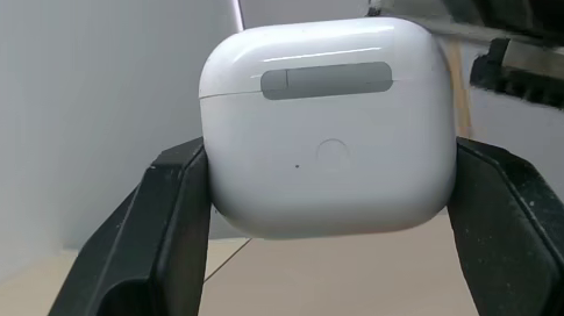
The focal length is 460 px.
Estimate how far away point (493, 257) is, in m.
0.07
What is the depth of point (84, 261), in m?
0.06
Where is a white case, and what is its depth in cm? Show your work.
Position in the image: (330, 127)
Opposite edges: (203, 138), (453, 119)
Apparent span = √((453 − 203)² + (138 − 119)²) = 251 px
Physical span ≈ 4.7 cm
Distance from the camera = focal length × physical span / apparent span = 460 × 4.7 / 251 = 8.6 cm
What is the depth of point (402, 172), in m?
0.09
